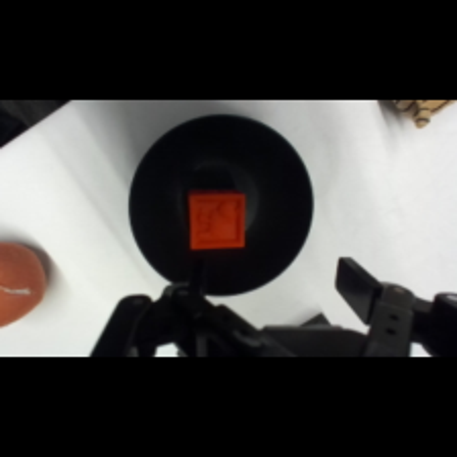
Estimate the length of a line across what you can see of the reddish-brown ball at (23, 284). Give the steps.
Real size ≈ 7.3 cm
Edge pixels: (23, 245), (23, 315)
Size in the image = 315 − 245 = 70 px
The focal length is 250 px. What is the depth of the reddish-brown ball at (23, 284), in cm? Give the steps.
Distance from the camera = focal length × real size / size in the image = 250 × 7.3 / 70 = 26.1 cm
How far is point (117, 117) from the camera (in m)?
0.26
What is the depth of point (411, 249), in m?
0.33
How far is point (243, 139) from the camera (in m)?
0.24
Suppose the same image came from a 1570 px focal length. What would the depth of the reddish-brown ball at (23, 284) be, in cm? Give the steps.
Distance from the camera = focal length × real size / size in the image = 1570 × 7.3 / 70 = 163.7 cm
